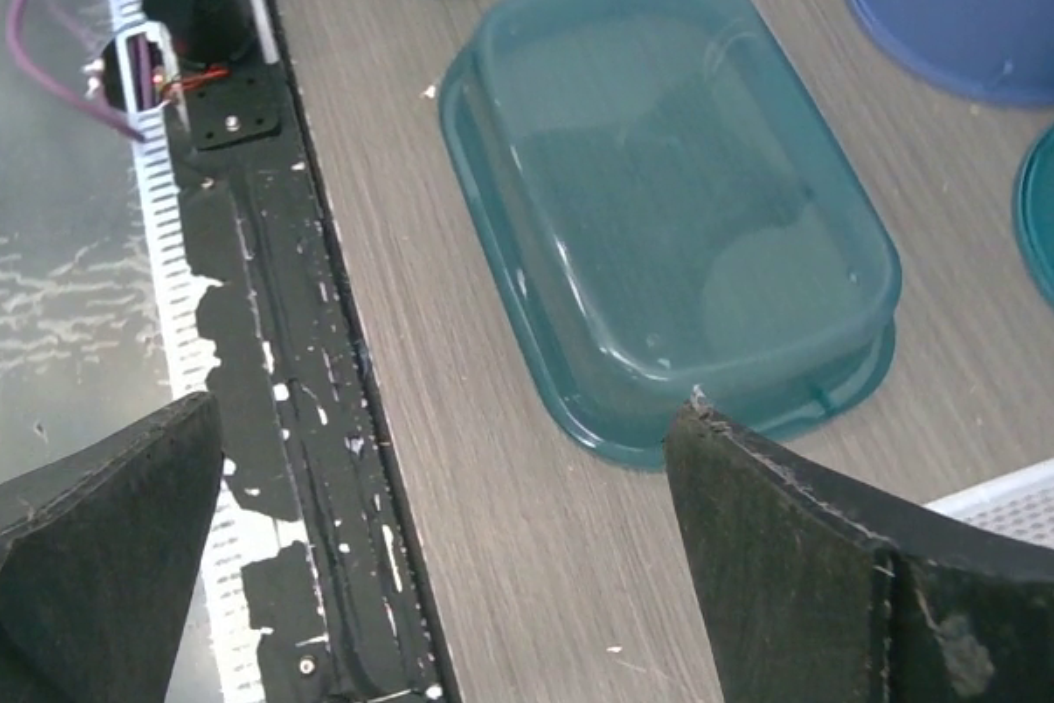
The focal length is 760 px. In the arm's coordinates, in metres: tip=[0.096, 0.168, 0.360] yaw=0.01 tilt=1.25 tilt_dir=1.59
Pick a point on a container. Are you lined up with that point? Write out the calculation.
Container: pixel (691, 249)
Where the gripper would land if it went straight down: (468, 560)
Error right in the picture ≈ 0.136 m
Error up in the picture ≈ 0.168 m
Picture right, in the arm's axes = (cos(yaw), sin(yaw)) = (cos(0.01), sin(0.01)) = (1.000, 0.010)
Picture up, in the arm's axes = (-sin(yaw), cos(yaw)) = (-0.010, 1.000)
Move = error right × picture right + error up × picture up = 0.136 × (1.000, 0.010) + 0.168 × (-0.010, 1.000) = (0.134, 0.169) m
Goal = tip + move = (0.096, 0.168) + (0.134, 0.169) = (0.230, 0.337) m
Length of the move = √(0.134² + 0.169²) = 0.216 m
Lined up (within 0.02 m)? 0.216 ≥ 0.02, so no
